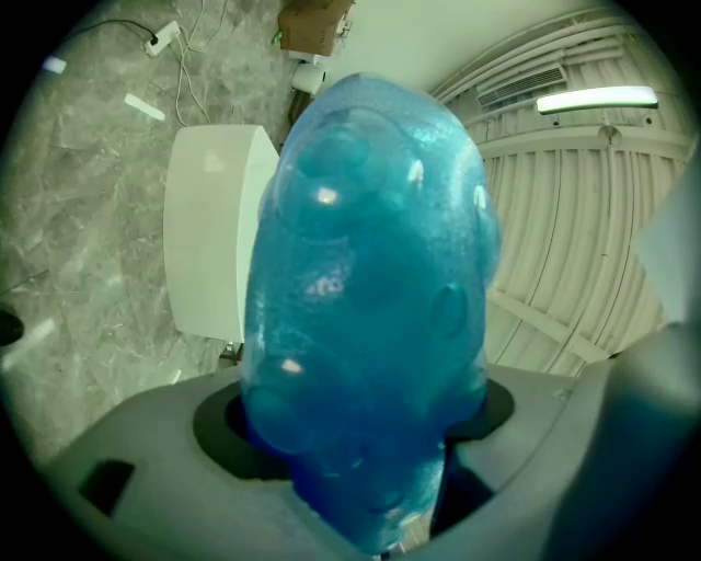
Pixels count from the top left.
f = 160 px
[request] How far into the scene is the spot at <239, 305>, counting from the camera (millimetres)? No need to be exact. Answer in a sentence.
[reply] In camera coordinates, the spot at <239, 305> has a depth of 1274 mm.
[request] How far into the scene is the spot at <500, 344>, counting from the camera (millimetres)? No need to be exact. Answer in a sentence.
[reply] In camera coordinates, the spot at <500, 344> has a depth of 1728 mm.
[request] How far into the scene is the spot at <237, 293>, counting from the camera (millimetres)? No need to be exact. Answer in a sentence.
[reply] In camera coordinates, the spot at <237, 293> has a depth of 1226 mm.
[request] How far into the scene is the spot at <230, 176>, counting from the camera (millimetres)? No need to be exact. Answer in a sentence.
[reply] In camera coordinates, the spot at <230, 176> has a depth of 803 mm.
